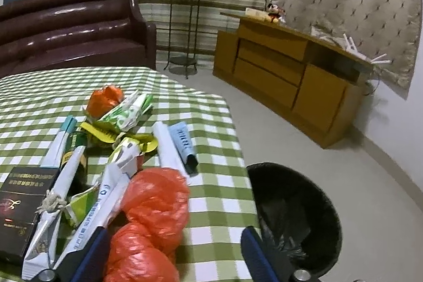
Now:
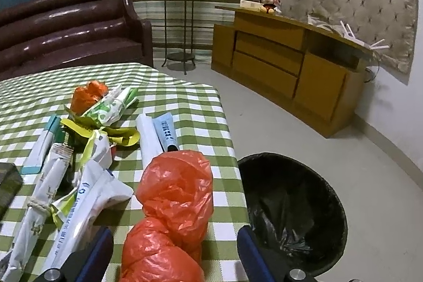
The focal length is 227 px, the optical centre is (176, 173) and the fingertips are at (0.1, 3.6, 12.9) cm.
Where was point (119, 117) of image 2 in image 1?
[136, 123]
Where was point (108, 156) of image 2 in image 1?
[133, 162]
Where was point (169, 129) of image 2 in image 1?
[186, 138]
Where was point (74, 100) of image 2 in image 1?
[91, 103]
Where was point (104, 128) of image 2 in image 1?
[125, 134]
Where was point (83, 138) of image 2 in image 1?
[101, 142]
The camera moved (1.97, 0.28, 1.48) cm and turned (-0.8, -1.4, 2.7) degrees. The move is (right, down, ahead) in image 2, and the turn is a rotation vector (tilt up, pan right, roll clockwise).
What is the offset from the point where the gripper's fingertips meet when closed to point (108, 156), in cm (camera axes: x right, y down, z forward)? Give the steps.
Match in image 1: (133, 162)
Lens distortion: small
Corrected for the turn = (133, 162) rotated by (0.8, 1.4, -2.7) degrees = (138, 161)
Parallax in x = 138 - 108 = 30 px
Pixels from centre = 138 - 176 = -38 px
Depth = (focal length × move right - pixels from centre × move ahead) / parallax = (227 × 1.97 - (-38) × 1.48) / 30 = (447.19 - (-56.24)) / 30 = 503.43 / 30 = 16.8 cm
Right of the camera ≈ -5.3 cm
Down from the camera ≈ -1.3 cm
Offset = (right, down, depth) - fingertips = (-5.3, -1.3, 16.8) - (0.1, 3.6, 12.9) = (-5.4, -4.9, 3.9) cm
Between the fingers? no
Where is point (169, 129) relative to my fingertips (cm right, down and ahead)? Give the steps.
Match in image 1: (186, 138)
Lens distortion: small
Corrected for the turn = (186, 138) rotated by (0.8, 1.4, -2.7) degrees = (190, 134)
Parallax in x = 190 - 169 = 21 px
Pixels from centre = 190 - 176 = 14 px
Depth = (focal length × move right - pixels from centre × move ahead) / parallax = (227 × 1.97 - 14 × 1.48) / 21 = (447.19 - 20.72) / 21 = 426.47 / 21 = 20.3 cm
Right of the camera = (x - centre x) × depth / focal length = (169 - 176) × 20.3 / 227 = -0.6 cm
Down from the camera = (y - centre y) × depth / focal length = (129 - 173) × 20.3 / 227 = -3.9 cm
Offset = (right, down, depth) - fingertips = (-0.6, -3.9, 20.3) - (0.1, 3.6, 12.9) = (-0.7, -7.5, 7.4) cm
Between the fingers? no
